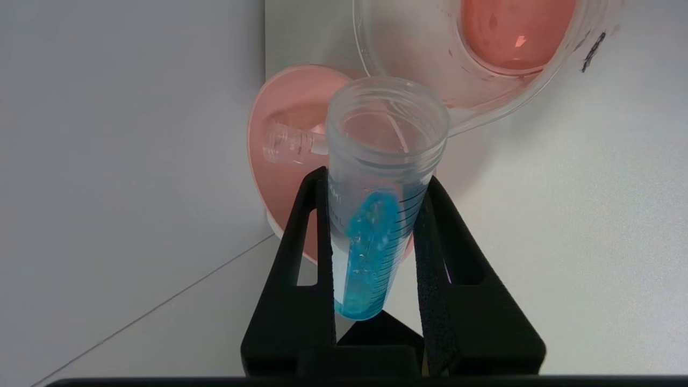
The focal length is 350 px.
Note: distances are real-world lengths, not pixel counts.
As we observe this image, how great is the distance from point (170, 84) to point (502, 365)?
28.5 cm

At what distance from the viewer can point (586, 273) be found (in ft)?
0.74

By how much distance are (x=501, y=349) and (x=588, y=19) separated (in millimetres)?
191

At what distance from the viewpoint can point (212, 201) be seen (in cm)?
35.4

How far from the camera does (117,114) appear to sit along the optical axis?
0.25 meters

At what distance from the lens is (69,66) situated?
0.696ft

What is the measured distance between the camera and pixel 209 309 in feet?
1.37

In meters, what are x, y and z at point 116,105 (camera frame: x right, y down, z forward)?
(-0.159, -0.061, 0.243)

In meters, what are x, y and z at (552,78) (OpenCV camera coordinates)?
(0.120, -0.064, 0.195)

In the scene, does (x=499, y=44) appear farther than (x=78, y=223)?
No

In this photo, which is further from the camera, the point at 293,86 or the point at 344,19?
the point at 344,19

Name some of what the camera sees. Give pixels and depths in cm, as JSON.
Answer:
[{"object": "empty tube", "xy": [293, 144], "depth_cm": 28.1}]

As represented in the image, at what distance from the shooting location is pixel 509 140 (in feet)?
0.74

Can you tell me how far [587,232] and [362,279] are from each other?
17.3cm

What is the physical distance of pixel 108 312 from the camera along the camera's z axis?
30.8 centimetres

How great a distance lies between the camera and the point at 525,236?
243mm

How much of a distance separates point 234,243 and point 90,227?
16.0cm

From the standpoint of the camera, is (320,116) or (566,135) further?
(320,116)
